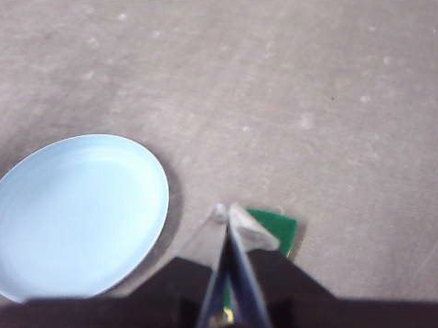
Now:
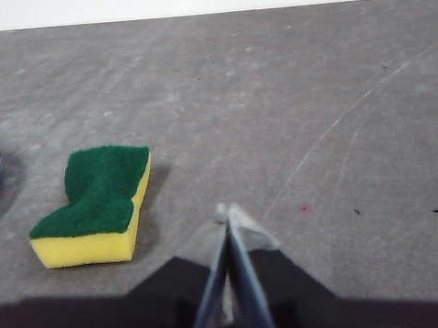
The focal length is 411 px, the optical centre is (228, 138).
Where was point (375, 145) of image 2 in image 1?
out of view
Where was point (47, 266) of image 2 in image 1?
hidden
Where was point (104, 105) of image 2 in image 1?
[242, 115]
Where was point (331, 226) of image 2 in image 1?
out of view
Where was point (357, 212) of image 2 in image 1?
out of view
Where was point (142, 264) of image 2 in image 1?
out of view
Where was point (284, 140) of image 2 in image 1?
[414, 221]
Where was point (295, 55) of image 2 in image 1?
[437, 87]
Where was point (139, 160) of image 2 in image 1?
[289, 233]
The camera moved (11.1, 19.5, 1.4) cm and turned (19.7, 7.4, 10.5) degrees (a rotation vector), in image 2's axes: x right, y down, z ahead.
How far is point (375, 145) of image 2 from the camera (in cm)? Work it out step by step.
Same point in image 1: out of view, so can't triangulate
Estimated depth ≈ 36.1 cm
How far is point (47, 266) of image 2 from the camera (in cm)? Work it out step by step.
Same point in image 1: hidden, so can't triangulate
Estimated depth ≈ 28.1 cm
